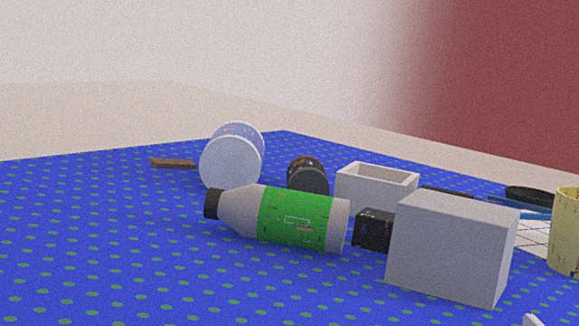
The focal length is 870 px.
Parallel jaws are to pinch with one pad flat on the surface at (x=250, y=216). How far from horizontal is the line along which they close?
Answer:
~1°
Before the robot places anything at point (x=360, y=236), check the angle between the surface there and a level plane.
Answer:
~90°
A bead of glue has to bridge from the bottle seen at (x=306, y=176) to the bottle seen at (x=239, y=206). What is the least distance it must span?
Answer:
~106 mm
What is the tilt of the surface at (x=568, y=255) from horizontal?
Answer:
~84°
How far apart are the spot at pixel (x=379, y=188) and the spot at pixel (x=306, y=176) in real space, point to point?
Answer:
~81 mm
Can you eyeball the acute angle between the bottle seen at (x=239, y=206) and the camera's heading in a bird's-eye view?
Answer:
~83°
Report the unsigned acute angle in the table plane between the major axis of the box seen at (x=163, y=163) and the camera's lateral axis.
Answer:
~26°
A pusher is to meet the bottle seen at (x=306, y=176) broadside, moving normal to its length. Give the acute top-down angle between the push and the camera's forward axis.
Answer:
~89°
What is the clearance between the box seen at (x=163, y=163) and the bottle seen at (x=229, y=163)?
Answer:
~21 mm
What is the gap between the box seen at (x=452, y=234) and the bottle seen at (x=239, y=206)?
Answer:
~51 mm
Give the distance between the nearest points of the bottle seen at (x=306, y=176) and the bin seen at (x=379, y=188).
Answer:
~5 mm
